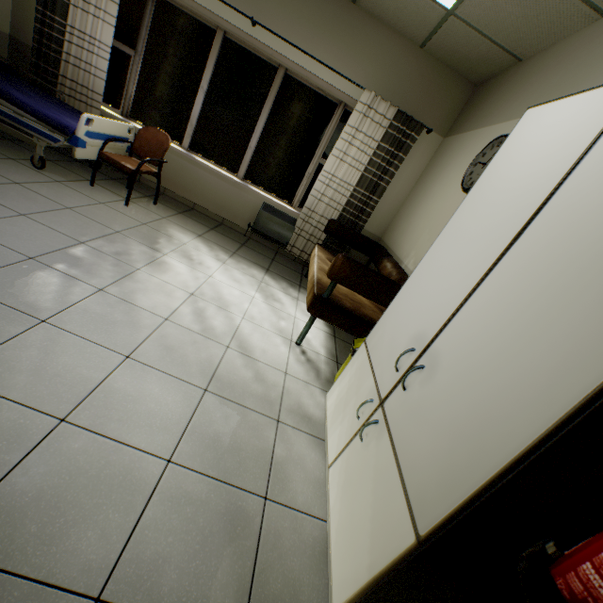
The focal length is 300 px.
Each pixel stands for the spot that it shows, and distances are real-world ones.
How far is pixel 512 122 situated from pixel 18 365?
4028mm

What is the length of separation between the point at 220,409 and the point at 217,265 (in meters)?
2.06

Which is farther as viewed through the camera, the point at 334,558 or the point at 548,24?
the point at 548,24

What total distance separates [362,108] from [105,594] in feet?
16.3

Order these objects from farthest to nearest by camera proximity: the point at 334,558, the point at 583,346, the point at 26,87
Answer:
the point at 26,87 > the point at 334,558 > the point at 583,346

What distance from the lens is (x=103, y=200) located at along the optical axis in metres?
3.52

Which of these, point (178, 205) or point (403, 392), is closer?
point (403, 392)

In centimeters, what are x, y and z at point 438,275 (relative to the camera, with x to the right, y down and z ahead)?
(69, -13, 152)

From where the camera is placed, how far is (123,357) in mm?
1788

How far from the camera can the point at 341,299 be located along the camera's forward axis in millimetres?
2811

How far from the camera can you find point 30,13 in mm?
3986

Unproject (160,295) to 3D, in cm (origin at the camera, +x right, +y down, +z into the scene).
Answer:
(-116, -5, 248)

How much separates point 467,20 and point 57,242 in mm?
4309

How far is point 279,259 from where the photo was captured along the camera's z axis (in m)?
4.79

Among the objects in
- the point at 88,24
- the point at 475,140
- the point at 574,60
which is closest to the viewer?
the point at 574,60

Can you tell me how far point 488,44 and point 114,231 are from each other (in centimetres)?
431

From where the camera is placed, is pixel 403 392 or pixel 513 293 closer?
pixel 513 293

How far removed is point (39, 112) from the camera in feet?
10.2

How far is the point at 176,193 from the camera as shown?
4793 millimetres

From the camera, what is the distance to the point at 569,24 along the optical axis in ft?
7.97

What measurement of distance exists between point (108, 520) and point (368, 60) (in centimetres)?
519

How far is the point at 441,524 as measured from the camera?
880mm

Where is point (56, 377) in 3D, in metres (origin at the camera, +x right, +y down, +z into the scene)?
(-1.22, 0.38, 1.50)
